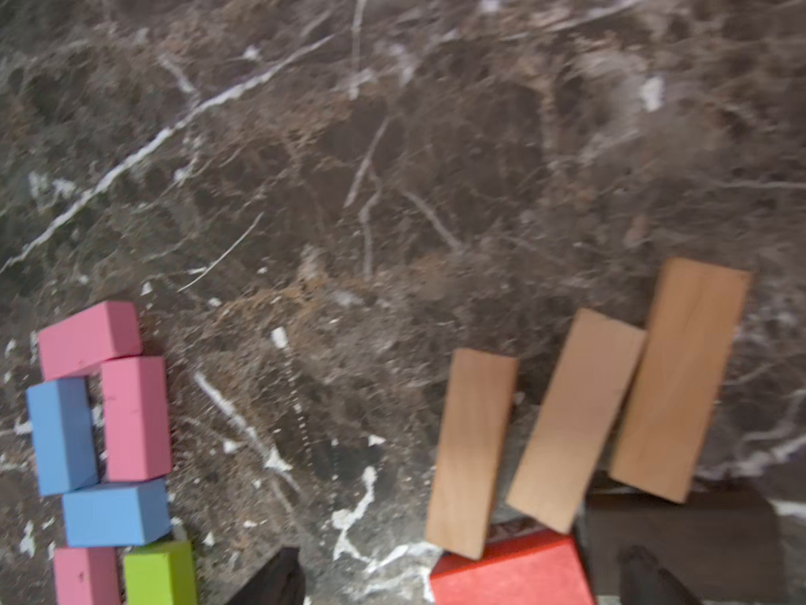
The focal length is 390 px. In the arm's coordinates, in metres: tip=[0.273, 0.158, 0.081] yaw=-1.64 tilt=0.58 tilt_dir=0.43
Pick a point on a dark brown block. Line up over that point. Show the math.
Dark brown block: at (706, 548)
Spot straight below the gripper: (506, 497)
Error right in the image ≈ 0.068 m
Error up in the image ≈ -0.008 m
Image right, in the arm's axes = (cos(yaw), sin(yaw)) = (cos(-1.64), sin(-1.64)) = (-0.069, -0.998)
Image up, in the arm's axes = (-sin(yaw), cos(yaw)) = (0.998, -0.069)
Move = error right * image right + error up * image up = 0.068 * (-0.069, -0.998) + (-0.008) * (0.998, -0.069) = (-0.013, -0.067) m
Goal = tip + move = (0.273, 0.158) + (-0.013, -0.067) = (0.260, 0.091) m
Length of the move = sqrt((-0.013)^2 + (-0.067)^2) = 0.068 m
Lined up before moving (within 0.02 m)? 0.068 >= 0.02, so no
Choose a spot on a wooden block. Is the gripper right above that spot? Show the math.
Wooden block: at (471, 450)
Spot straight below the gripper: (506, 497)
Error right in the image ≈ -0.013 m
Error up in the image ≈ 0.016 m
Image right, in the arm's axes = (cos(yaw), sin(yaw)) = (cos(-1.64), sin(-1.64)) = (-0.069, -0.998)
Image up, in the arm's axes = (-sin(yaw), cos(yaw)) = (0.998, -0.069)
Move = error right * image right + error up * image up = -0.013 * (-0.069, -0.998) + 0.016 * (0.998, -0.069) = (0.017, 0.012) m
Goal = tip + move = (0.273, 0.158) + (0.017, 0.012) = (0.290, 0.170) m
Length of the move = sqrt(0.017^2 + 0.012^2) = 0.021 m
Lined up (within 0.02 m)? 0.021 >= 0.02, so no
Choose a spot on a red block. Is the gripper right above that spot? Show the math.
Red block: at (510, 595)
Spot straight below the gripper: (506, 497)
Error right in the image ≈ 0.002 m
Error up in the image ≈ -0.034 m
Image right, in the arm's axes = (cos(yaw), sin(yaw)) = (cos(-1.64), sin(-1.64)) = (-0.069, -0.998)
Image up, in the arm's axes = (-sin(yaw), cos(yaw)) = (0.998, -0.069)
Move = error right * image right + error up * image up = 0.002 * (-0.069, -0.998) + (-0.034) * (0.998, -0.069) = (-0.034, 0.000) m
Goal = tip + move = (0.273, 0.158) + (-0.034, 0.000) = (0.239, 0.158) m
Length of the move = sqrt((-0.034)^2 + 0.000^2) = 0.034 m
Lined up (within 0.02 m)? 0.034 >= 0.02, so no
